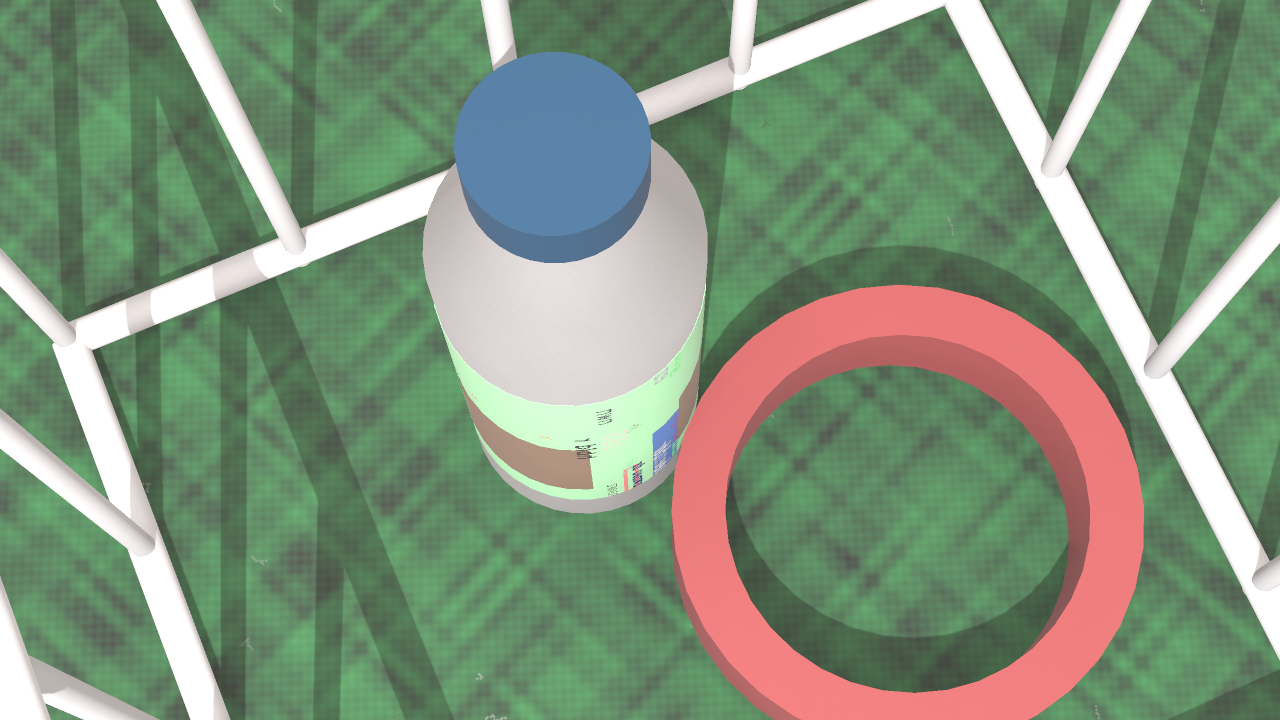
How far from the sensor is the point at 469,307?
1.178 ft

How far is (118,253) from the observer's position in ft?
1.604

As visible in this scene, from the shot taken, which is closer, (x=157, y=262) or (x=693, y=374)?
(x=693, y=374)

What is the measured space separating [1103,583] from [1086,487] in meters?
0.020

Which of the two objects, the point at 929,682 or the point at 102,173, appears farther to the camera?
the point at 102,173

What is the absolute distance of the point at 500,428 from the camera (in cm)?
41.5

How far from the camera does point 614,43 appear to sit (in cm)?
50.2

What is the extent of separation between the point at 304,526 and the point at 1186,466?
0.634 ft

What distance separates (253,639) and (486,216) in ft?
0.568

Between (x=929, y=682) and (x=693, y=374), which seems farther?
(x=929, y=682)

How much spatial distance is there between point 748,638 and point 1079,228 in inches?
4.79

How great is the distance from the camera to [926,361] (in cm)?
47.4

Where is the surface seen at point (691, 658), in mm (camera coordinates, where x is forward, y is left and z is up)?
(463, -11, -64)

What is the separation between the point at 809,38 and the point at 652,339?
0.494 feet

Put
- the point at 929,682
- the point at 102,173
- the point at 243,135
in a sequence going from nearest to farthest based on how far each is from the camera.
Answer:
the point at 243,135
the point at 929,682
the point at 102,173

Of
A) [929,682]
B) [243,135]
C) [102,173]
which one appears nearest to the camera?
[243,135]

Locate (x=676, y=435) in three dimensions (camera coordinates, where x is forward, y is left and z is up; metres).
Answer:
(0.444, -0.008, -0.016)

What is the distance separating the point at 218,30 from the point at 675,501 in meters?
0.161

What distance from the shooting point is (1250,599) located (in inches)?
18.10

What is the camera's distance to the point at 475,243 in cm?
34.7

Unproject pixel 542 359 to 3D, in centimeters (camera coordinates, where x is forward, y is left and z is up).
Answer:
(36.1, 1.6, 0.0)

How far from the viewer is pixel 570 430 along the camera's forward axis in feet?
1.306

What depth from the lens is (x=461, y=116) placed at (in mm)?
327
